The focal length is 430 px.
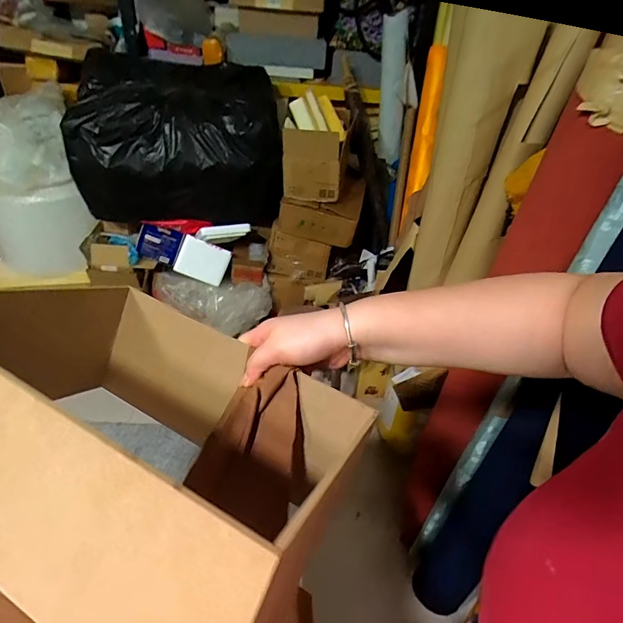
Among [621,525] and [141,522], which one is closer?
[621,525]

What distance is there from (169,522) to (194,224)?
4.508ft

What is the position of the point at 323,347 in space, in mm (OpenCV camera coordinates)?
(12, 36, 424)

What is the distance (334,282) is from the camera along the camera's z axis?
1791 mm

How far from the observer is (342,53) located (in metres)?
1.274

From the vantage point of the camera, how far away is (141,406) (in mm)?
521

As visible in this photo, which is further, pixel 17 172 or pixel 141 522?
pixel 17 172

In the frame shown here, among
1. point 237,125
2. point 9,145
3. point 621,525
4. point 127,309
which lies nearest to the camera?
point 621,525

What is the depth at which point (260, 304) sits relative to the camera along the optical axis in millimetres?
1735

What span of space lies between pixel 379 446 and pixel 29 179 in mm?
1543

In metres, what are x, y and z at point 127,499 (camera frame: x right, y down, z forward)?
(-0.100, 0.102, 0.233)

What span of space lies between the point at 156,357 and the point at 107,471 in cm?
27.7

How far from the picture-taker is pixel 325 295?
1.827 m

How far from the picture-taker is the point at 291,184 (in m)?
1.469

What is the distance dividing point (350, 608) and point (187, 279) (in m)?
1.239

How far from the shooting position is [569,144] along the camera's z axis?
894 mm

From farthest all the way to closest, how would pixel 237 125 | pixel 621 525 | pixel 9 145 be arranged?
pixel 9 145 > pixel 237 125 > pixel 621 525

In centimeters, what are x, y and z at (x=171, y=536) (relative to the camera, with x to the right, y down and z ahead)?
(-7.3, 11.8, 22.5)

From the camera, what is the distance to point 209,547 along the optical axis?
0.709ft

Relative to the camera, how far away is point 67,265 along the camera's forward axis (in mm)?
1575

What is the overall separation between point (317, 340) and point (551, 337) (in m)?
0.221

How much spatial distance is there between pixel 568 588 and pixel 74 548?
0.258m

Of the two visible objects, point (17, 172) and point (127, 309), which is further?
point (17, 172)
